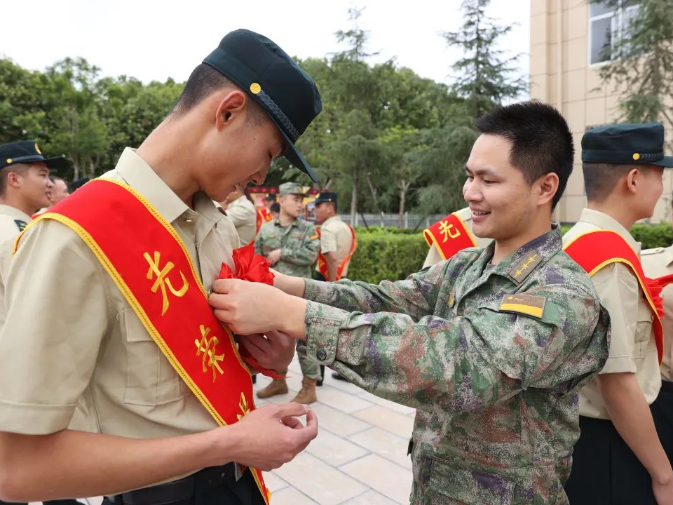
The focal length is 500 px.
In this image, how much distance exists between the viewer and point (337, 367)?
3.83ft

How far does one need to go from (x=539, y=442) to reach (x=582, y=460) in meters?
0.71

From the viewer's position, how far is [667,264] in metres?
2.63

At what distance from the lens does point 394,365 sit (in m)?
1.14

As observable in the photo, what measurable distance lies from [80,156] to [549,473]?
25985 mm

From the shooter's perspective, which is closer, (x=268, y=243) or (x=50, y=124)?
(x=268, y=243)

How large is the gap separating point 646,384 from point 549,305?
111cm

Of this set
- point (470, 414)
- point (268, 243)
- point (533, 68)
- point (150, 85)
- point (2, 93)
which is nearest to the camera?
point (470, 414)

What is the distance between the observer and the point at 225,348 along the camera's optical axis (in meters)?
1.31

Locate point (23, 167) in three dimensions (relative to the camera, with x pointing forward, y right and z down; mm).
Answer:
(3547, -2189, -592)

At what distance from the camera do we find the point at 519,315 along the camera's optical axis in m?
1.20

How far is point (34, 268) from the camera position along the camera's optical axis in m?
1.00

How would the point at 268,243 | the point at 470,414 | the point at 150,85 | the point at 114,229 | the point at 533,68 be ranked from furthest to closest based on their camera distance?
the point at 150,85 > the point at 533,68 > the point at 268,243 > the point at 470,414 > the point at 114,229

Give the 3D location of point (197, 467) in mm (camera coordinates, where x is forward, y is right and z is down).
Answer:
(1117, -310, 479)

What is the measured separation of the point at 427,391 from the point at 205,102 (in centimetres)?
89

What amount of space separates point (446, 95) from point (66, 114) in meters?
19.2

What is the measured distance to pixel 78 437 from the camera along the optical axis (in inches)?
40.6

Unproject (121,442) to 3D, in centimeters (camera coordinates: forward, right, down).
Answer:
(106, -45, 40)

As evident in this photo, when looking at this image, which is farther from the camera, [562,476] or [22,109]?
[22,109]

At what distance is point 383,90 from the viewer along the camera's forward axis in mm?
14228

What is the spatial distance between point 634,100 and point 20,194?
933cm

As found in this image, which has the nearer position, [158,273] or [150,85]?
[158,273]

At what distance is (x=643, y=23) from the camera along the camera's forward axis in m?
8.52
